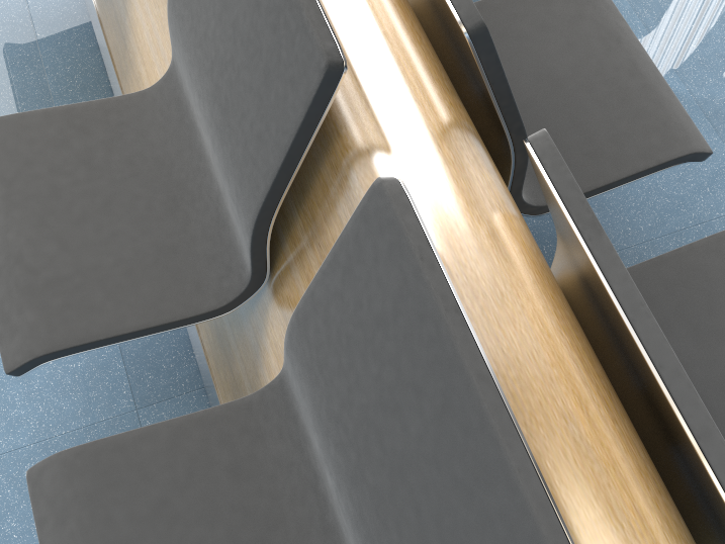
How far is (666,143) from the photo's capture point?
1.63 meters

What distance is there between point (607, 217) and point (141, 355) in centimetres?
107

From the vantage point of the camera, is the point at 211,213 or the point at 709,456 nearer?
the point at 709,456

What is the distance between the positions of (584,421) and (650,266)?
24.8 inches

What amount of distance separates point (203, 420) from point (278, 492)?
0.16m

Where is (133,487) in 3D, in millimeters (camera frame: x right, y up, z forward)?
(-336, -317, 1316)

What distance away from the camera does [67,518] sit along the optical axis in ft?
4.23

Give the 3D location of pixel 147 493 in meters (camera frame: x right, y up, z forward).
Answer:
(-0.32, -0.33, 1.31)

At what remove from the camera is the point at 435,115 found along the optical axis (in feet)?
3.86

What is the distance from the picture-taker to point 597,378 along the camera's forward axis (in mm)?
1025

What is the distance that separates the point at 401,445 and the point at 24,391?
1084 millimetres

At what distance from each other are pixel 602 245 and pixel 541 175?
0.39ft

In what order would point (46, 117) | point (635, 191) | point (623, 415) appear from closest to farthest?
point (623, 415)
point (46, 117)
point (635, 191)

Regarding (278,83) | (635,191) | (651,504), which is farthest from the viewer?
(635,191)

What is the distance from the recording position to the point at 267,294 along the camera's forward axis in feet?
4.85

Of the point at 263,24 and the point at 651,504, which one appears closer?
the point at 651,504

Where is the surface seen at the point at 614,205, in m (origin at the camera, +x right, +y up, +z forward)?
(0.58, 0.15, 2.06)

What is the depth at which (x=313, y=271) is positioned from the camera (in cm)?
131

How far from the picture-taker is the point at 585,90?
170 centimetres

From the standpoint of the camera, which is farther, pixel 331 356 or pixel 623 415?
pixel 331 356

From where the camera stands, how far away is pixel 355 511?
1.12 m

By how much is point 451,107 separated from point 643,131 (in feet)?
1.96

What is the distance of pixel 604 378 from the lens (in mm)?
1039
